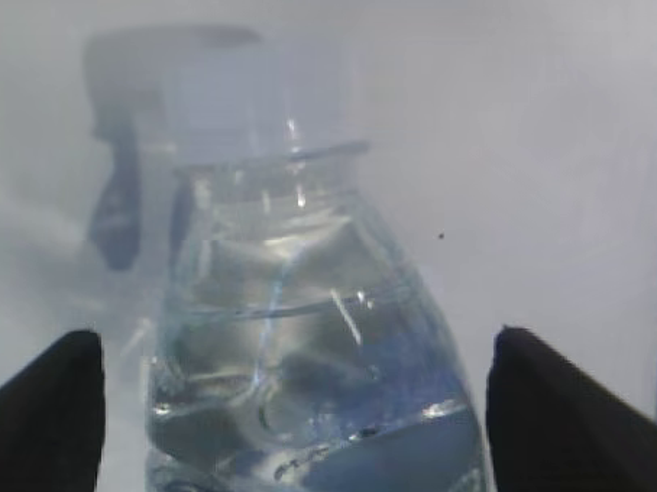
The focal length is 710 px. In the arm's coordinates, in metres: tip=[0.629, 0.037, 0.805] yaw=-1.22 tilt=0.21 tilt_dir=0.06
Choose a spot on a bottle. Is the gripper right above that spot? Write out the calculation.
Bottle: pixel (308, 404)
Where the gripper would land: (287, 335)
Error right in the image: about 0.005 m
Error up in the image: about -0.013 m
Image right, in the arm's axes = (cos(yaw), sin(yaw)) = (cos(-1.22), sin(-1.22)) = (0.344, -0.939)
Image up, in the arm's axes = (-sin(yaw), cos(yaw)) = (0.939, 0.344)
Move = error right * image right + error up * image up = 0.005 * (0.344, -0.939) + (-0.013) * (0.939, 0.344) = (-0.010, -0.009) m
Goal = tip + move = (0.629, 0.037) + (-0.010, -0.009) = (0.619, 0.028) m
Length of the move = sqrt((-0.010)^2 + (-0.009)^2) = 0.013 m
Lined up (within 0.02 m)? 0.013 < 0.02, so yes
